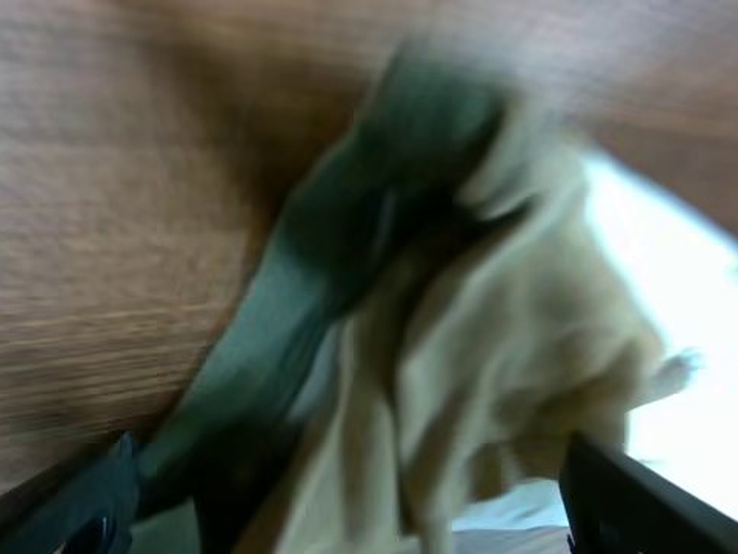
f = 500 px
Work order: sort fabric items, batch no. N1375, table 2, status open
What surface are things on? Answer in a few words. A brown wood-grain surface
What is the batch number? The batch number is N1375.
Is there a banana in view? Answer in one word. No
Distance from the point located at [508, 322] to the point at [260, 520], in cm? approx 8 centimeters
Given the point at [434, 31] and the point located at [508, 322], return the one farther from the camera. The farther one is the point located at [508, 322].
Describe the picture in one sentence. A blurry close-up shows crumpled dark green and tan fabric beside something bright white on a brown wood-grain surface, with dark gripper fingers at the bottom corners.
